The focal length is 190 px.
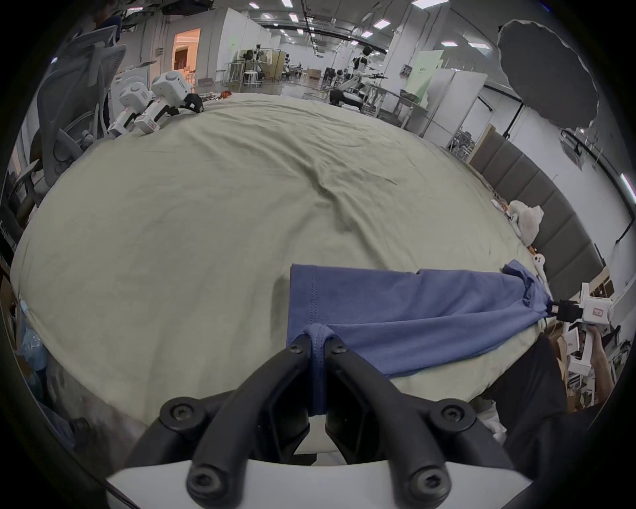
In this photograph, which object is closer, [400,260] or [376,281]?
[376,281]

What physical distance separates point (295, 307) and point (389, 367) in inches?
3.65

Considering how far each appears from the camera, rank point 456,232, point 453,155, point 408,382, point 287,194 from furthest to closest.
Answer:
point 453,155
point 456,232
point 287,194
point 408,382

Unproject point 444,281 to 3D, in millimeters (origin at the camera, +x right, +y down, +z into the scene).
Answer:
(144, 31, 184)

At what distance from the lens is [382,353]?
133mm

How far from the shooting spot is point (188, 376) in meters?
0.097

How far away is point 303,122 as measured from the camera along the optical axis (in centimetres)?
44.9

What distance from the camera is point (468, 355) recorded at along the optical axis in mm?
151

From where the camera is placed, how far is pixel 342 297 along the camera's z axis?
152 mm

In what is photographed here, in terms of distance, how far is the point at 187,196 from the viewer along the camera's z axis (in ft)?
0.644

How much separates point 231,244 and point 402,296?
173 millimetres

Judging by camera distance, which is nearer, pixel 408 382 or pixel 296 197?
pixel 408 382

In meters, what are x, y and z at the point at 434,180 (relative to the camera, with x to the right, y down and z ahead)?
(0.327, -0.208, 0.436)

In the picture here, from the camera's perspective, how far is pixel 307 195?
24.2cm

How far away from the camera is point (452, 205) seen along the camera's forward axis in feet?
1.239

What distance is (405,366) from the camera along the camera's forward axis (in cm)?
13.2

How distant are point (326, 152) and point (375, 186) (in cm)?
12.5

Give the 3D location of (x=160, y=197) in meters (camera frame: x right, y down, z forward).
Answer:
(-0.212, -0.077, 0.185)

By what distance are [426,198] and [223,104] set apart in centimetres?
73.4

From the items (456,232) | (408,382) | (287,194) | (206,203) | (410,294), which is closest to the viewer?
(408,382)

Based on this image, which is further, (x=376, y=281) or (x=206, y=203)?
(x=206, y=203)

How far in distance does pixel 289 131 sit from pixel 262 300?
39.5cm

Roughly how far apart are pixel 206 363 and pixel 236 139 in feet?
1.232
